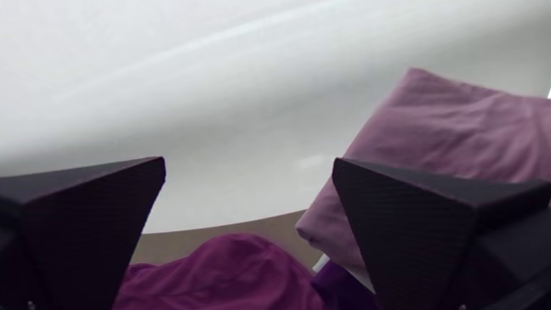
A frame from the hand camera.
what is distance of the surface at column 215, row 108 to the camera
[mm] 363 millimeters
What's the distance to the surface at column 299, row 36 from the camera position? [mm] 310 millimeters
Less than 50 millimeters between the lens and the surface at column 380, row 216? no
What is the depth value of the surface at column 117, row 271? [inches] 2.9 inches
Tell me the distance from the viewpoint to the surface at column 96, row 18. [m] 0.255 meters
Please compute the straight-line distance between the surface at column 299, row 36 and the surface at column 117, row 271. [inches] 11.8 inches
